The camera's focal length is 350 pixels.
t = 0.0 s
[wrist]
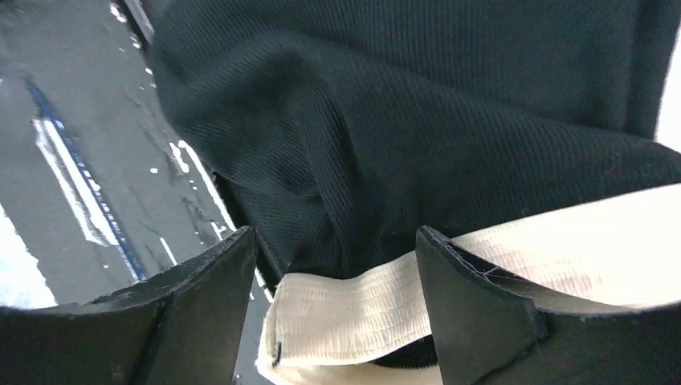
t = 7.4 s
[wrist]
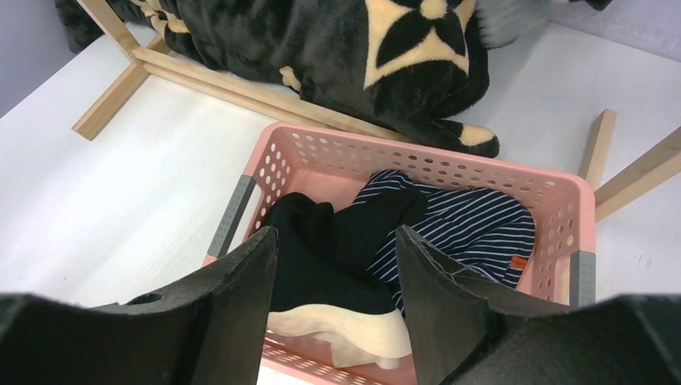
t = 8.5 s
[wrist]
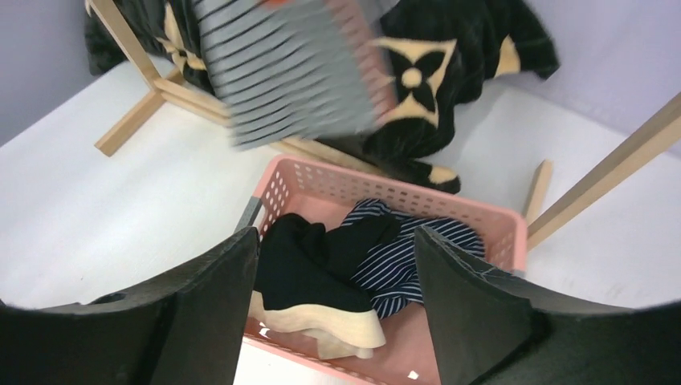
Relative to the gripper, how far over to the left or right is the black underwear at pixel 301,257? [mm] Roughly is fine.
Left: 36 millimetres
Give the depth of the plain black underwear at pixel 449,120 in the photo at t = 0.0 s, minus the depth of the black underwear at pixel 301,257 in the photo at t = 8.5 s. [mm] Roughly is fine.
-217 millimetres
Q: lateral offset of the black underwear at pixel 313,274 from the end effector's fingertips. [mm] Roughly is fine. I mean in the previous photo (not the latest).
Left: 18 millimetres
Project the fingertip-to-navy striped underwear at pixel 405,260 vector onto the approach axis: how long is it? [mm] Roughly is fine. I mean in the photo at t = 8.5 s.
Around 93 millimetres
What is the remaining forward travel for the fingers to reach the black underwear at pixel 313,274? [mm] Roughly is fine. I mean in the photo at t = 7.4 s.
Around 41 millimetres
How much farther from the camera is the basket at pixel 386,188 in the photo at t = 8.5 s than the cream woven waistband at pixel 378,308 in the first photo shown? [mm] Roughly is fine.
267 millimetres
